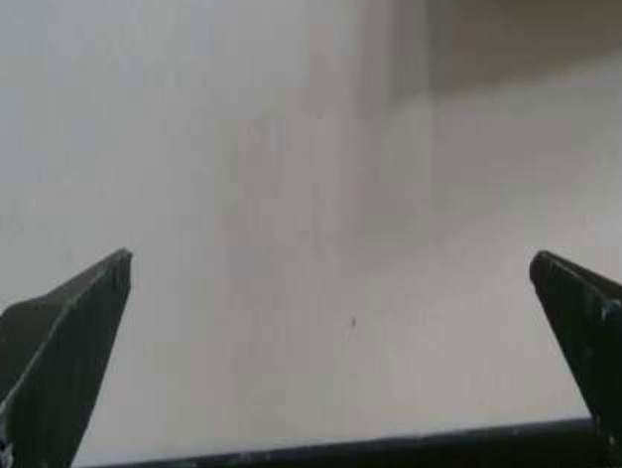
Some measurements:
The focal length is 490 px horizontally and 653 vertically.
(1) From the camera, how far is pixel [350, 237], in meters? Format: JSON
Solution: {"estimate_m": 0.445}
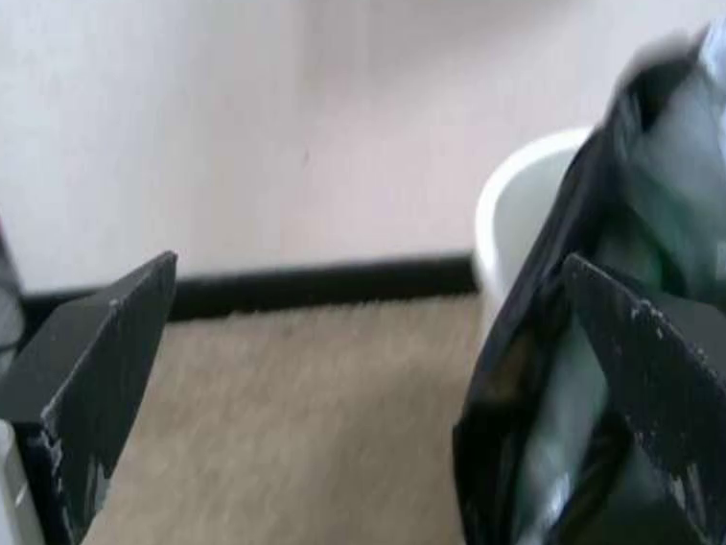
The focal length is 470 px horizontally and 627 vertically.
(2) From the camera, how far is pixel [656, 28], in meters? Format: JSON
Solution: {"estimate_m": 0.549}
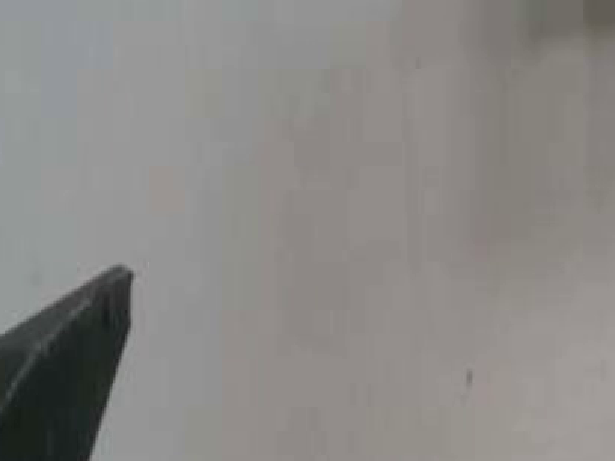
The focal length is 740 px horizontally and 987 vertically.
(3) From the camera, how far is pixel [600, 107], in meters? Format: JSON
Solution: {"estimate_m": 0.404}
